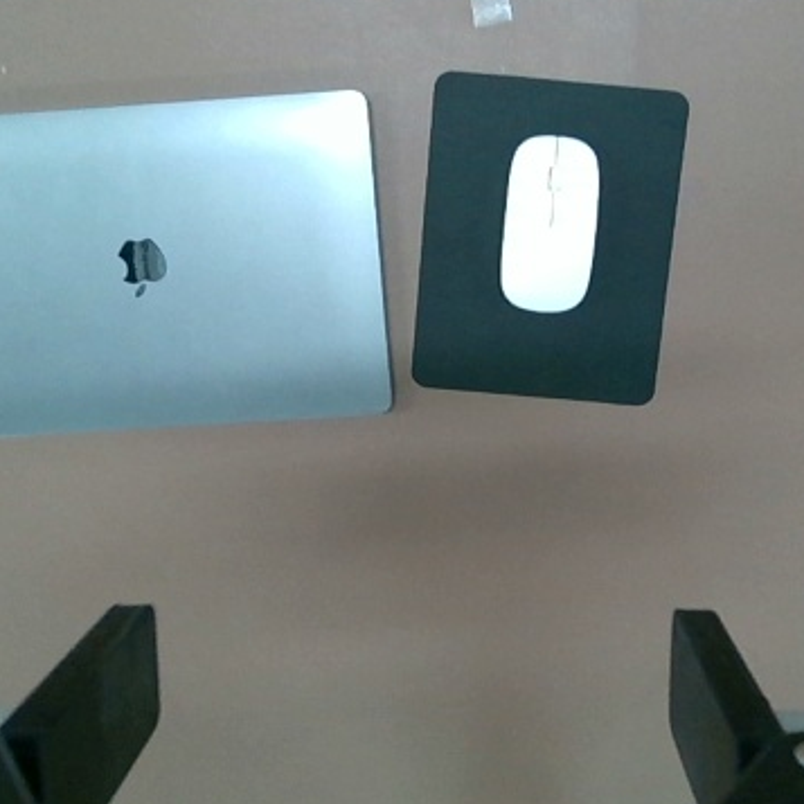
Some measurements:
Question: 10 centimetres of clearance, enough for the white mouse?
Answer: yep

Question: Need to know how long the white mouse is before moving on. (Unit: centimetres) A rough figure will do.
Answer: 12

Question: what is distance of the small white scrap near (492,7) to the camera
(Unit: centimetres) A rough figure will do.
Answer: 55

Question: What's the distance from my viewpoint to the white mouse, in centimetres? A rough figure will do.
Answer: 57

